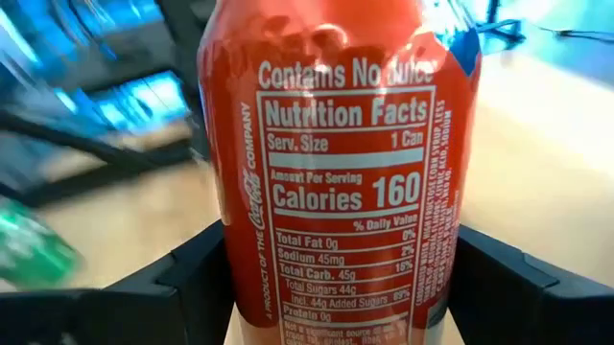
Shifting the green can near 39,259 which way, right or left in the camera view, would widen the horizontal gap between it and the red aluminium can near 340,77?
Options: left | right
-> left
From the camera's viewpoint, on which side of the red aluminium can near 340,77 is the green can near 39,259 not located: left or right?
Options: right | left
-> right
